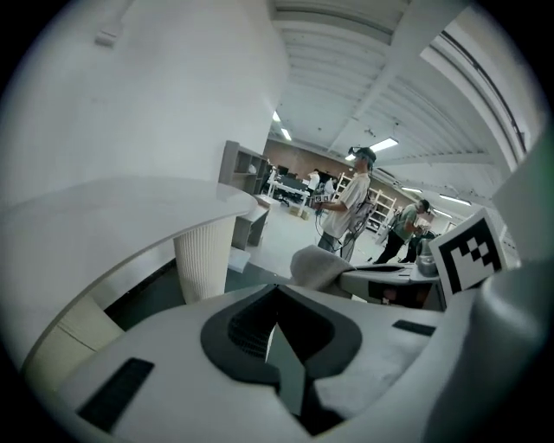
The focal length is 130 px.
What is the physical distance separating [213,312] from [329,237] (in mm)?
1421

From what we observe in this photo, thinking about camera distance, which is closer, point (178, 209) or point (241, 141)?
point (178, 209)

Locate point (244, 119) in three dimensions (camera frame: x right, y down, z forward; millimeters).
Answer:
(-321, -1034, 1106)

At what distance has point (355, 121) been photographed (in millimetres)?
2192

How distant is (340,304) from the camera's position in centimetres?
6.9

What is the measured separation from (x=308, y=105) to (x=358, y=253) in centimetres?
376.5

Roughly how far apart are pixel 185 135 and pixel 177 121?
0.345 ft

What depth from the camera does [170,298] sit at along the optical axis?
2.218ft

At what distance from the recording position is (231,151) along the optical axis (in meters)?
1.033

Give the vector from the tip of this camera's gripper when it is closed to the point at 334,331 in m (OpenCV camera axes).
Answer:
(0.019, -0.002, -0.063)

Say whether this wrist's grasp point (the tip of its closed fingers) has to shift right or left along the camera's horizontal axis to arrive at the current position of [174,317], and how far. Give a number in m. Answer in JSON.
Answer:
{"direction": "left", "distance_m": 0.065}

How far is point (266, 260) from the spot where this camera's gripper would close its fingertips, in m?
1.837

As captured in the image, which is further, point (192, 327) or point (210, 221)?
point (210, 221)

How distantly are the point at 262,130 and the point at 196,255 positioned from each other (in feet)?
5.819

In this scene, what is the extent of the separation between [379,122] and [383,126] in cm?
14.5

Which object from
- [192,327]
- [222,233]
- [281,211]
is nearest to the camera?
[192,327]

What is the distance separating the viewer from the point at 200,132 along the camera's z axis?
72.3 cm

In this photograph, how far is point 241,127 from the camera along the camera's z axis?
1.130 meters

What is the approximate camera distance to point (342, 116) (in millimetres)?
2301

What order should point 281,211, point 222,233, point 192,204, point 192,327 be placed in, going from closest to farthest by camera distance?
point 192,327
point 192,204
point 222,233
point 281,211

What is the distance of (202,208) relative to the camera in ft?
1.268

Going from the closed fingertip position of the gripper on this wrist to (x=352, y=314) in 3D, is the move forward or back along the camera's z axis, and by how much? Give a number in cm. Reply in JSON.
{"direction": "back", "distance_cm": 5.3}

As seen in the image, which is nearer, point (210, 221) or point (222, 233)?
point (210, 221)

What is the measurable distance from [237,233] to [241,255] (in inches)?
9.14

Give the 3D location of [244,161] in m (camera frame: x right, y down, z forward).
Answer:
(-0.344, -0.656, 1.320)

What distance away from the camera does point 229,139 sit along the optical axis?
1055 mm

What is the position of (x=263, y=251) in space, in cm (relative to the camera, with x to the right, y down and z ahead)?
(-20.1, 46.7, 202.3)
